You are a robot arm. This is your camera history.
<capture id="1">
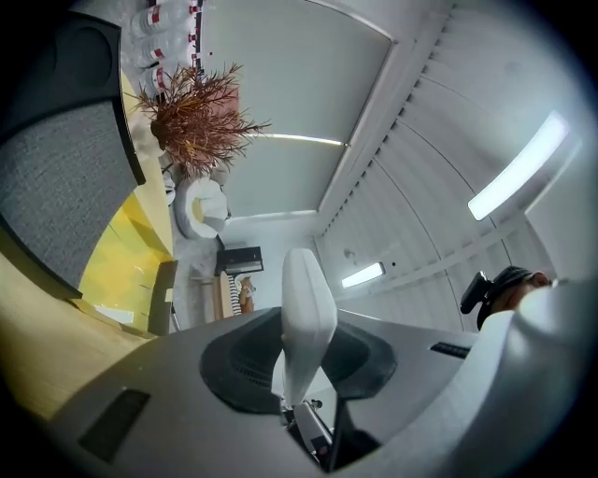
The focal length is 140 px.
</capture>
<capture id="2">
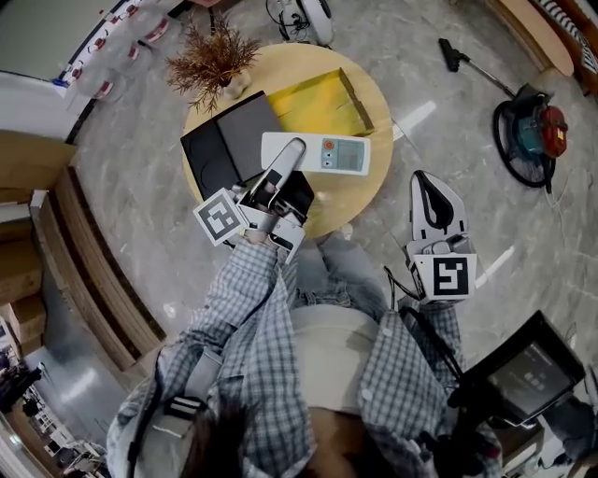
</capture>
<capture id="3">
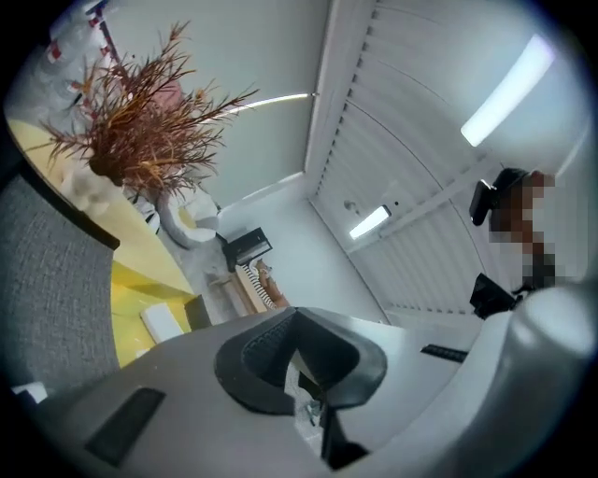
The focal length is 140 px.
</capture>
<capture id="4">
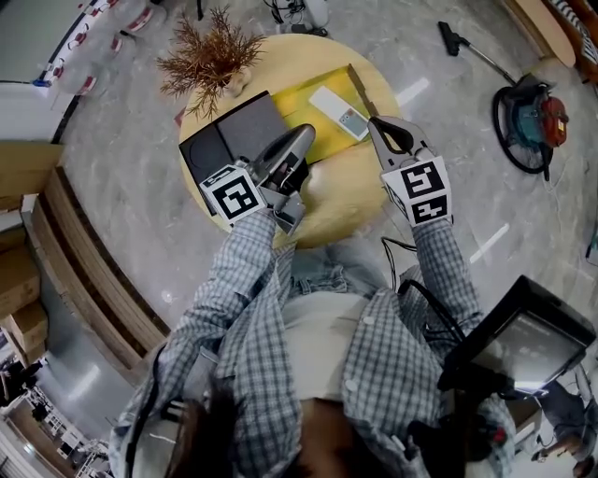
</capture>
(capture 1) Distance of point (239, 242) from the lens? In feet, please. 11.5 feet
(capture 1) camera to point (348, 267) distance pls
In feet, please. 9.9 feet
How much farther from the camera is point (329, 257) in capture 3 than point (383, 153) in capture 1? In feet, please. 5.8 feet
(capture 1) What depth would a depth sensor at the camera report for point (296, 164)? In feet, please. 7.1 feet
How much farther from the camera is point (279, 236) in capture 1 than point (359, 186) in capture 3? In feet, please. 4.3 feet
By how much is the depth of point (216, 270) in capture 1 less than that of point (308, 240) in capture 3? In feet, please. 3.1 feet
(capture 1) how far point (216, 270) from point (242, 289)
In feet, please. 2.2 feet
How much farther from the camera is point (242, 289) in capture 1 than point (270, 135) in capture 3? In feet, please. 3.1 feet
